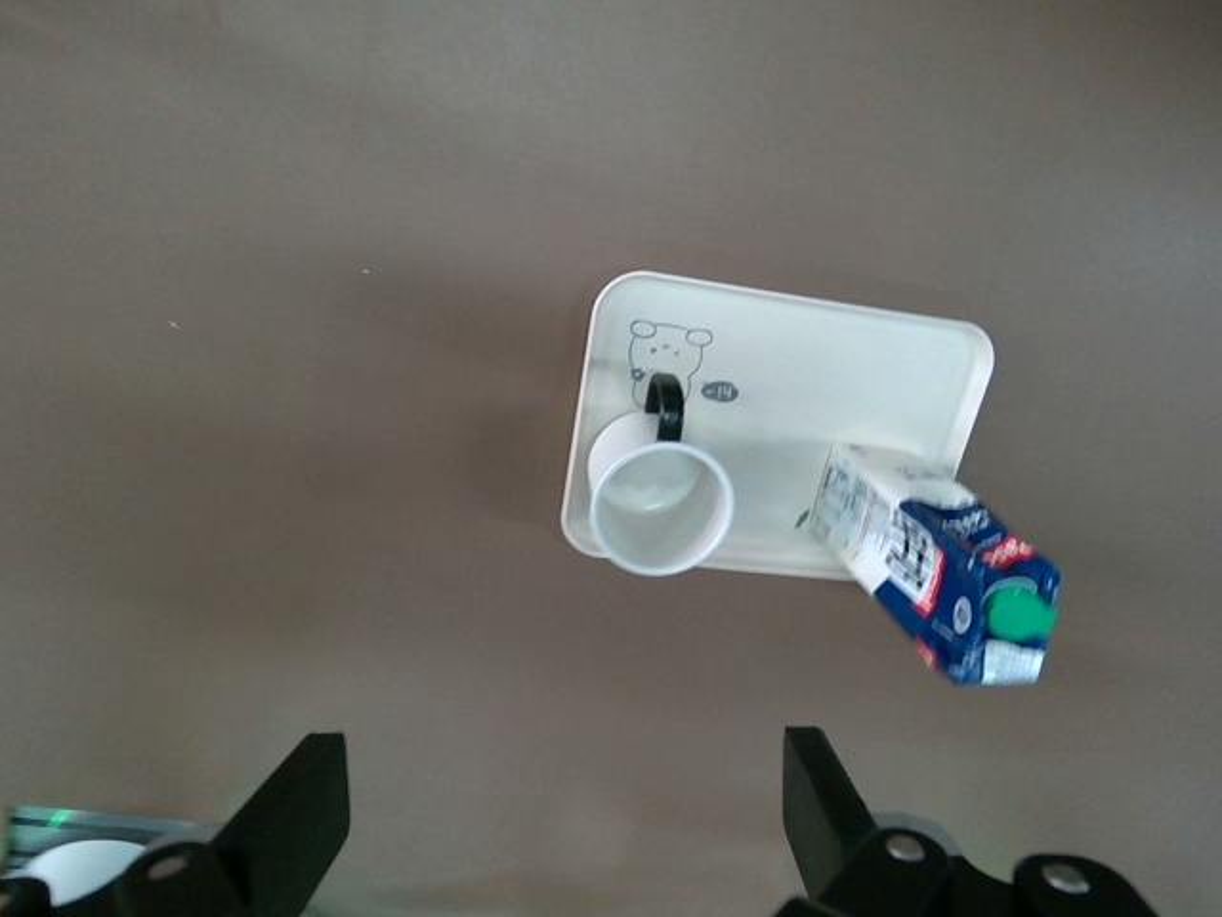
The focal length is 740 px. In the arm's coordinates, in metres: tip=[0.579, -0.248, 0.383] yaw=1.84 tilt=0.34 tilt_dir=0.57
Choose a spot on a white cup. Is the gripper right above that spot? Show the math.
White cup: pixel (659, 509)
Spot straight below the gripper: (542, 336)
Error right in the image ≈ 0.084 m
Error up in the image ≈ -0.139 m
Image right, in the arm's axes = (cos(yaw), sin(yaw)) = (cos(1.84), sin(1.84)) = (-0.266, 0.964)
Image up, in the arm's axes = (-sin(yaw), cos(yaw)) = (-0.964, -0.266)
Move = error right · image right + error up · image up = 0.084 · (-0.266, 0.964) + (-0.139) · (-0.964, -0.266) = (0.112, 0.118) m
Target = tip + move = (0.579, -0.248) + (0.112, 0.118) = (0.691, -0.130) m
Length of the move = √(0.112² + 0.118²) = 0.163 m
Lined up (within 0.02 m)? 0.163 ≥ 0.02, so no
